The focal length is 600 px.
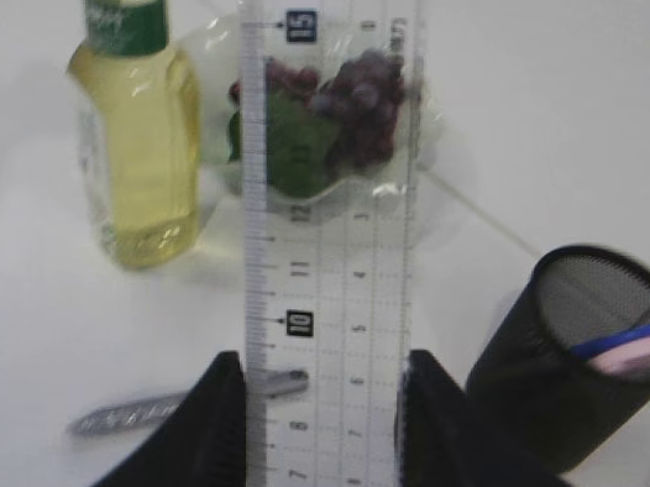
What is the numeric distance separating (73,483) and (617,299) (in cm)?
30.3

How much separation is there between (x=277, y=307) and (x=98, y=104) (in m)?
0.246

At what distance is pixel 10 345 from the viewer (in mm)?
358

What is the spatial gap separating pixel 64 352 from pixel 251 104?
1.007 feet

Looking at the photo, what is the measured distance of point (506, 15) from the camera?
0.710 m

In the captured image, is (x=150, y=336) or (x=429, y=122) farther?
(x=429, y=122)

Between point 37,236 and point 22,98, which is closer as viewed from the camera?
point 37,236

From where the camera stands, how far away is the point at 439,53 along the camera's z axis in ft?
2.086

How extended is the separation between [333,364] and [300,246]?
23mm

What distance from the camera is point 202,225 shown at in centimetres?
43.9

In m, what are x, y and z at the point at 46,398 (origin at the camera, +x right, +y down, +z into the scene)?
(-0.154, 0.086, 0.339)

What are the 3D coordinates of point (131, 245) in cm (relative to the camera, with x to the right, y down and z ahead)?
(-12.1, 0.1, 38.1)

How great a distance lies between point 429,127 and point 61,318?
1.111 ft

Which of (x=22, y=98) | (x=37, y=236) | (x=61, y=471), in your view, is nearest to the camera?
(x=61, y=471)

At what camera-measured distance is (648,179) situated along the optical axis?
0.537m

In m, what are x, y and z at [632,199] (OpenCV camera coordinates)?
(0.260, -0.037, 0.516)

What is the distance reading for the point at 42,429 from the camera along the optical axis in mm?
327

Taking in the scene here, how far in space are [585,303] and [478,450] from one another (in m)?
0.298

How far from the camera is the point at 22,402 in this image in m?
0.336

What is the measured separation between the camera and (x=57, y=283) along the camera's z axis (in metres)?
0.391

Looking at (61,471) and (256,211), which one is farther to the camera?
(61,471)

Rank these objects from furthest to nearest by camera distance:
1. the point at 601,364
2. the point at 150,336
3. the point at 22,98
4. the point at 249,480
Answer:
1. the point at 22,98
2. the point at 150,336
3. the point at 601,364
4. the point at 249,480

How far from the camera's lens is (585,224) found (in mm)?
488
